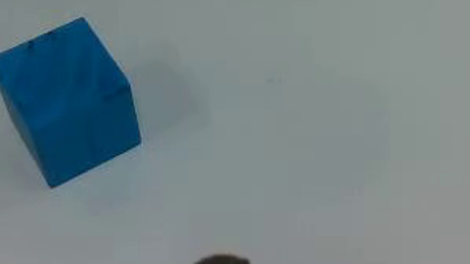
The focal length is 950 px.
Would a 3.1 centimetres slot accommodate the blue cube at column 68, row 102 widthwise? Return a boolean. false
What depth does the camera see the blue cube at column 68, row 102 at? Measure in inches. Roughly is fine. The blue cube at column 68, row 102 sits about 17 inches away.
